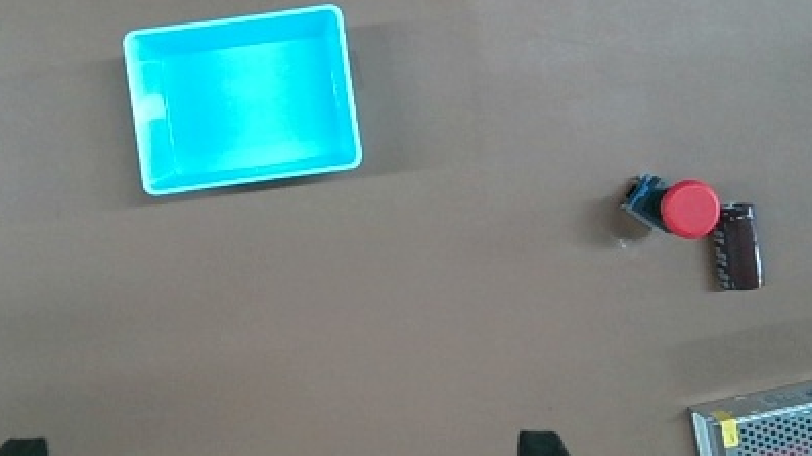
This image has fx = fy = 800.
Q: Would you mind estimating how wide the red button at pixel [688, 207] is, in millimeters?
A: 38
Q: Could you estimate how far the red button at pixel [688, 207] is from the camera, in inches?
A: 20.3
